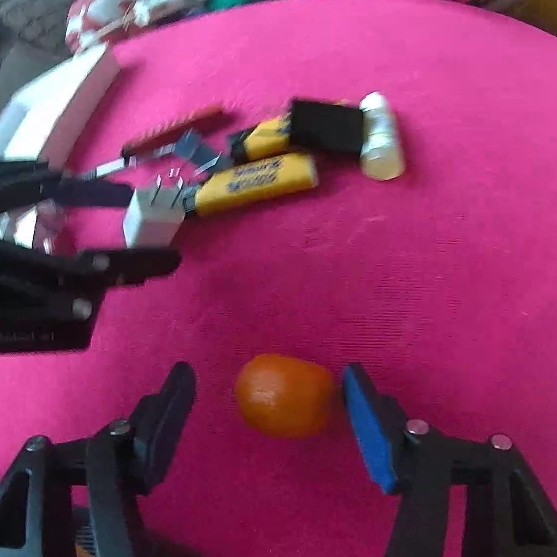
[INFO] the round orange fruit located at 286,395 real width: 39 mm.
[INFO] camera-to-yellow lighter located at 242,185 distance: 158 mm.
